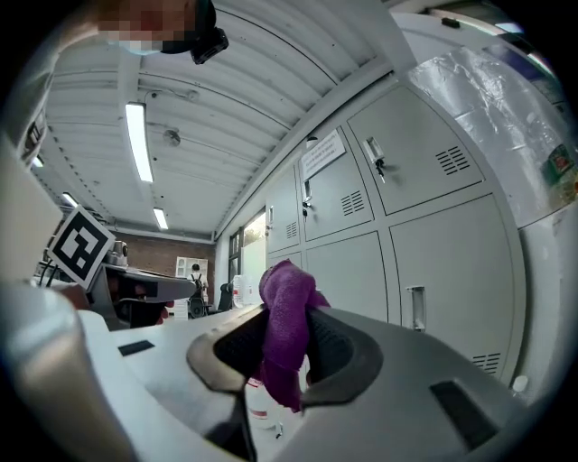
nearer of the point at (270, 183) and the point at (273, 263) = point at (273, 263)
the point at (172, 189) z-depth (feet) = 7
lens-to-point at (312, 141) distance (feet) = 2
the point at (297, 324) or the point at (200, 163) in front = point at (297, 324)
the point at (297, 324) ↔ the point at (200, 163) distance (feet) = 8
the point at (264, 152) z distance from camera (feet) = 6
